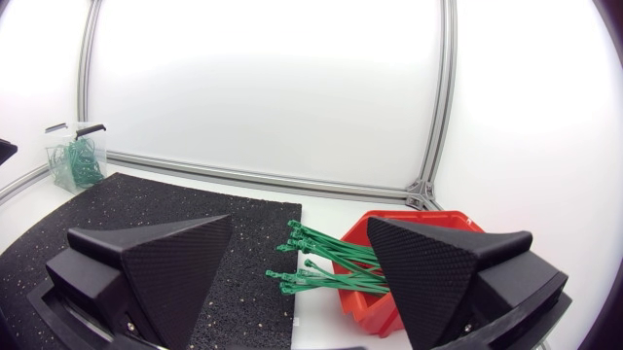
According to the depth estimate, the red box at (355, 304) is 206 mm from the camera.
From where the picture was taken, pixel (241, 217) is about 443 mm away.
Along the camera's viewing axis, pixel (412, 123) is 585 mm out.
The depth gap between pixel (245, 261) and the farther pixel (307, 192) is 288 mm.
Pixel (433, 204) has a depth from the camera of 539 mm.
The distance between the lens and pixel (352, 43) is 529 mm.
